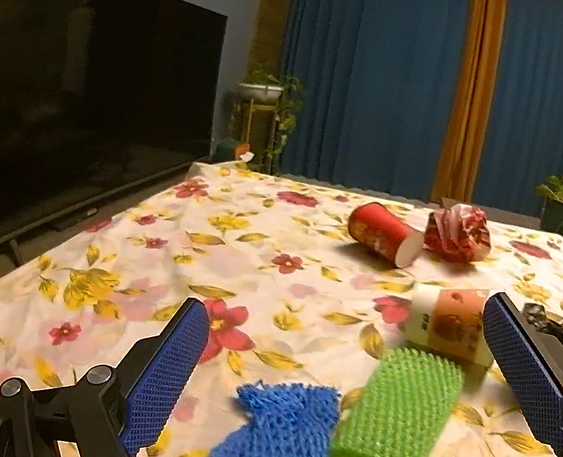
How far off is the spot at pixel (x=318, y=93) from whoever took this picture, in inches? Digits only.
124.7
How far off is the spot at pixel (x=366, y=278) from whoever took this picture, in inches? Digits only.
15.5
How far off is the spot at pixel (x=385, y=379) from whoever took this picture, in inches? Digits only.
9.0
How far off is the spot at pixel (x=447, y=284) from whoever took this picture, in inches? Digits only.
15.3
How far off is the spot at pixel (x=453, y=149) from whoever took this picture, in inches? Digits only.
114.8
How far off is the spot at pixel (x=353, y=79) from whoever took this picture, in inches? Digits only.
119.2
